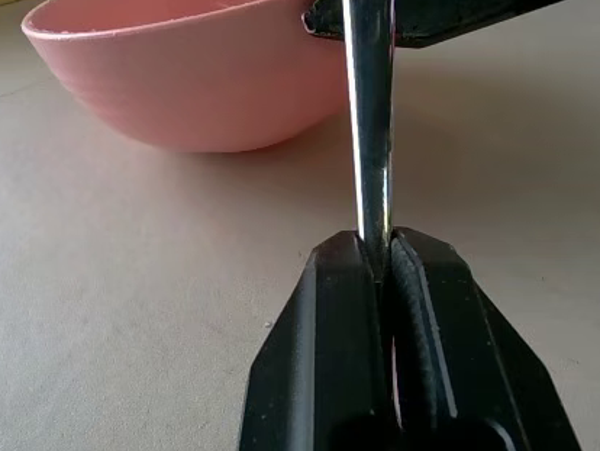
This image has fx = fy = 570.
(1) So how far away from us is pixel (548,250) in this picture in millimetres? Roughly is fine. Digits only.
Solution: 154
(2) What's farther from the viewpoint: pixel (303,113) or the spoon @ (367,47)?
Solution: pixel (303,113)
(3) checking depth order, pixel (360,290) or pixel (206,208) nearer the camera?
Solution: pixel (360,290)
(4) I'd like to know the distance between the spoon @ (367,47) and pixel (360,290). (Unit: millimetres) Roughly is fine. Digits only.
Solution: 50
